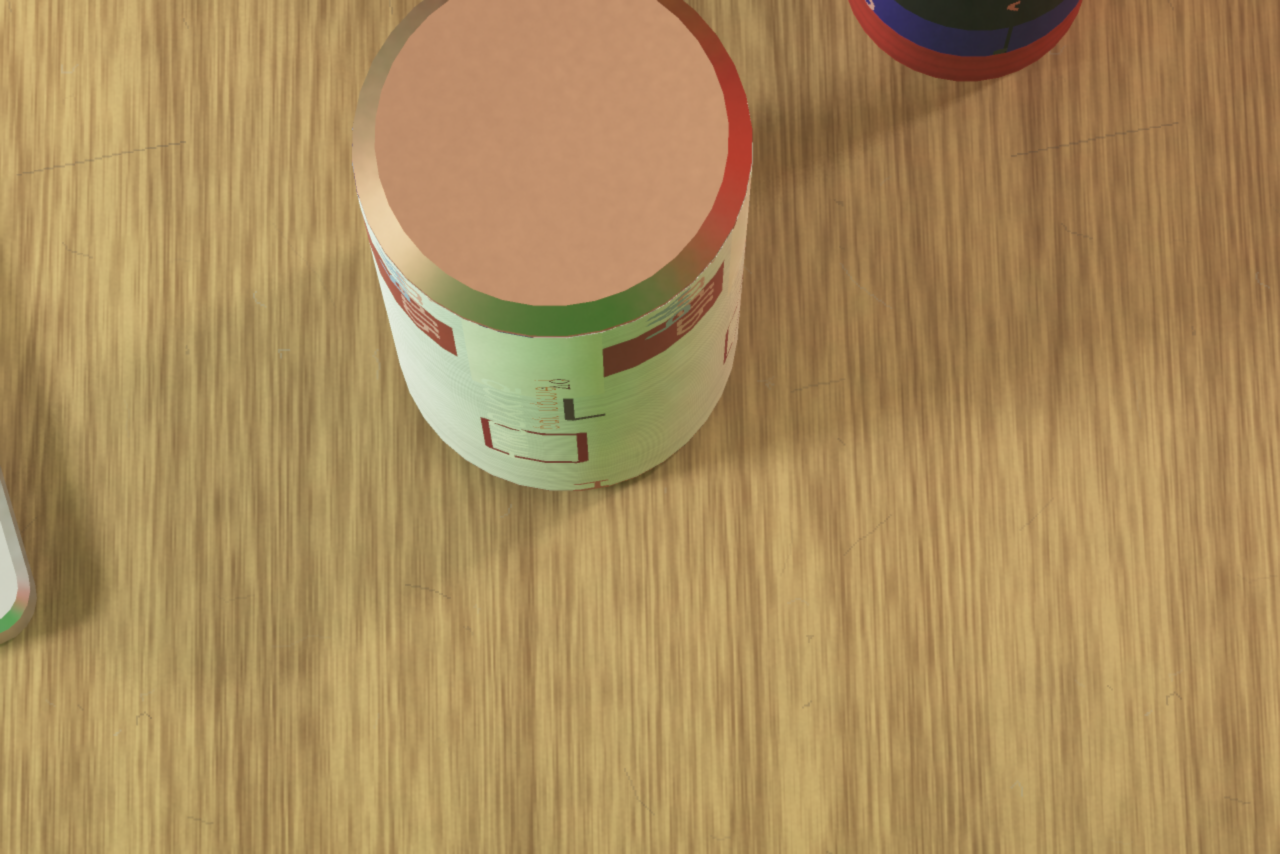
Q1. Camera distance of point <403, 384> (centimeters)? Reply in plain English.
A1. I'd estimate 73.7 cm.

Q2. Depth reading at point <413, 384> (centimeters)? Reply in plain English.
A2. The depth is 71.1 cm.

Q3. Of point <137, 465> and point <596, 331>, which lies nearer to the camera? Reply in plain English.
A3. That's point <596, 331>.

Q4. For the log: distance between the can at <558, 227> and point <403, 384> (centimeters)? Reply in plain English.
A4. 12.7 cm or so.

